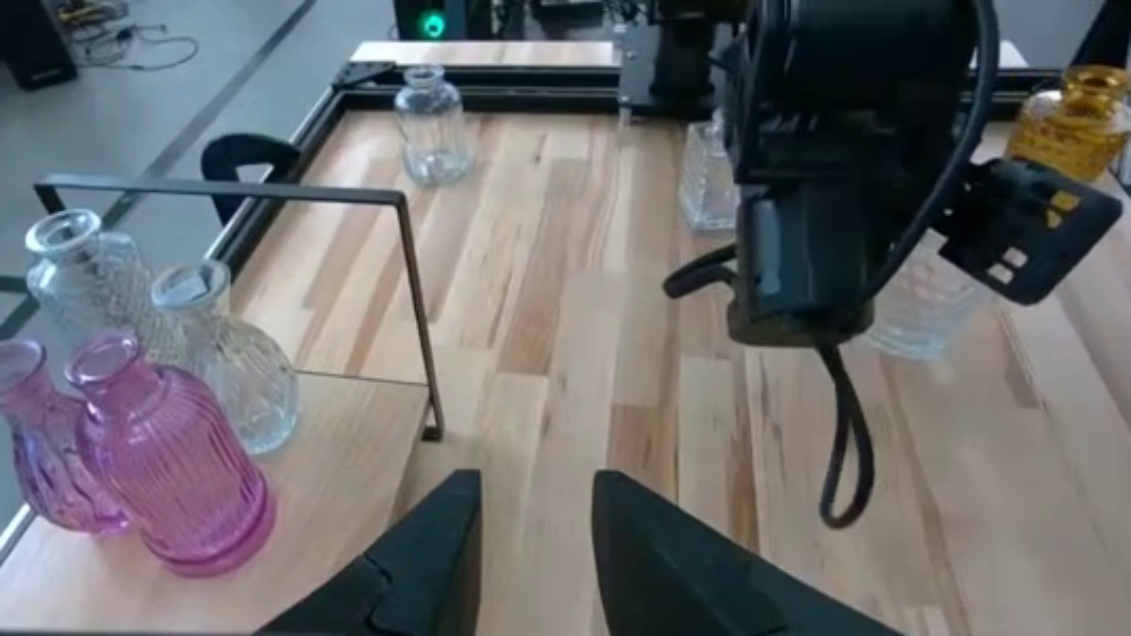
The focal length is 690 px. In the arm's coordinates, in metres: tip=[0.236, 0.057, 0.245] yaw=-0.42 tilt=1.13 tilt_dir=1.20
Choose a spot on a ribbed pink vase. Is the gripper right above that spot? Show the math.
Ribbed pink vase: pixel (163, 451)
Spot straight below the gripper: below the picture
Error right in the picture ≈ -0.160 m
Error up in the picture ≈ 0.121 m
Picture right, in the arm's axes = (cos(yaw), sin(yaw)) = (cos(-0.42), sin(-0.42)) = (0.913, -0.408)
Picture up, in the arm's axes = (-sin(yaw), cos(yaw)) = (0.408, 0.913)
Move = error right × picture right + error up × picture up = -0.160 × (0.913, -0.408) + 0.121 × (0.408, 0.913) = (-0.097, 0.176) m
Goal = tip + move = (0.236, 0.057) + (-0.097, 0.176) = (0.139, 0.233) m
Distance to move = √((-0.097)² + 0.176²) = 0.201 m
Lined up (within 0.02 m)? 0.201 ≥ 0.02, so no
